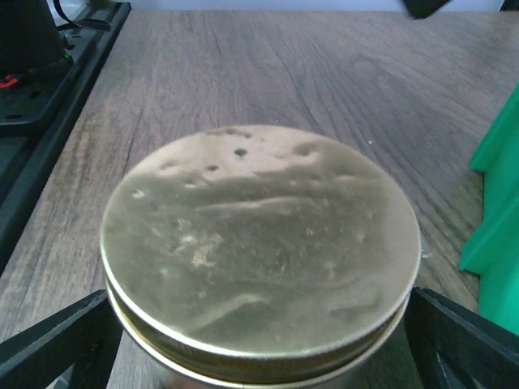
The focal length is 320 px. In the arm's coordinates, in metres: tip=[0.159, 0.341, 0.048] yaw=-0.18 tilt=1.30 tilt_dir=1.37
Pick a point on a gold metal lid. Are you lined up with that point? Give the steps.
Gold metal lid: at (260, 245)
Going straight down, the gripper lands at: (263, 308)
Error right in the image ≈ -0.002 m
Error up in the image ≈ -0.001 m
Image right, in the arm's axes = (cos(yaw), sin(yaw)) = (cos(-0.18), sin(-0.18)) = (0.984, -0.179)
Image up, in the arm's axes = (-sin(yaw), cos(yaw)) = (0.179, 0.984)
Move = error right × image right + error up × image up = -0.002 × (0.984, -0.179) + (-0.001) × (0.179, 0.984) = (-0.002, -0.001) m
New position = tip + move = (0.159, 0.341) + (-0.002, -0.001) = (0.157, 0.340) m
Length of the move = √((-0.002)² + (-0.001)²) = 0.002 m
Lined up (within 0.02 m)? 0.002 < 0.02, so yes
